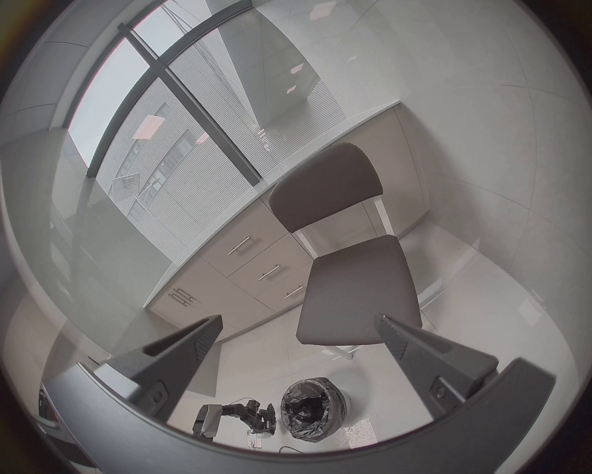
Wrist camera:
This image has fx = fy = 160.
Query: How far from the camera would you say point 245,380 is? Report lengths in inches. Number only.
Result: 34.2
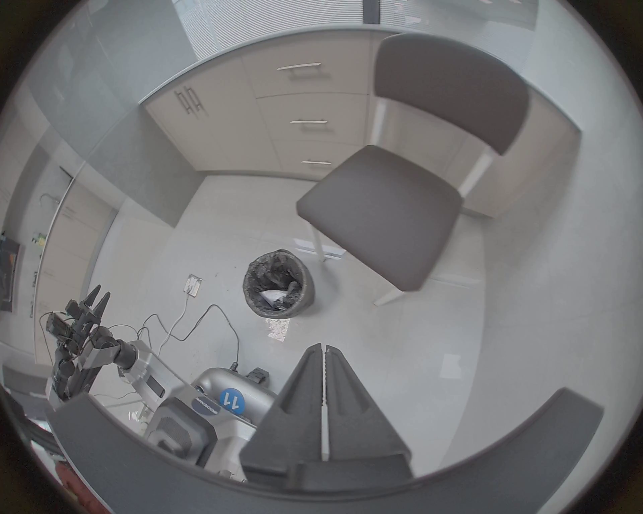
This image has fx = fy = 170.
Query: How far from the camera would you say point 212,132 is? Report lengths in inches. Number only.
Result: 28.5
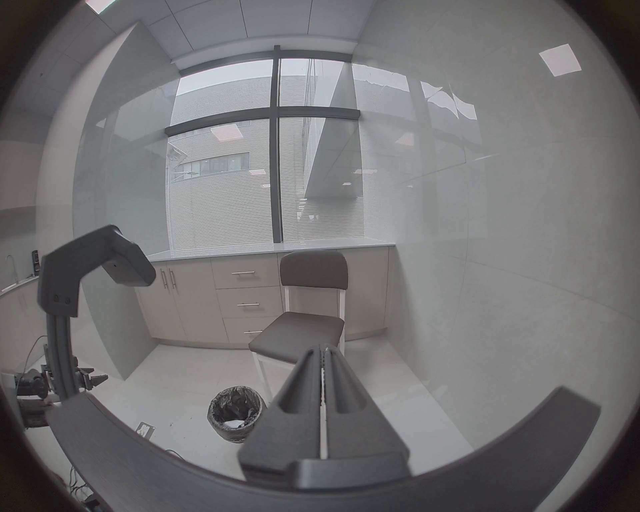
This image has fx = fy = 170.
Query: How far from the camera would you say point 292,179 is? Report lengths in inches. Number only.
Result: 57.3
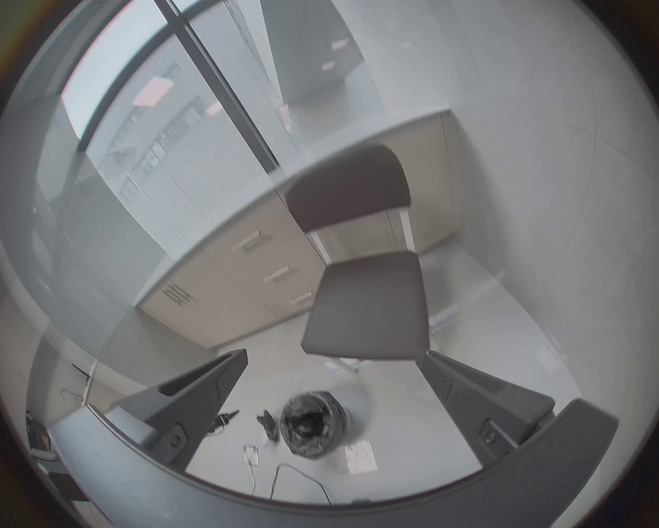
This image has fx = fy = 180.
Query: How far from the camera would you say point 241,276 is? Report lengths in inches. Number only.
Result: 33.3
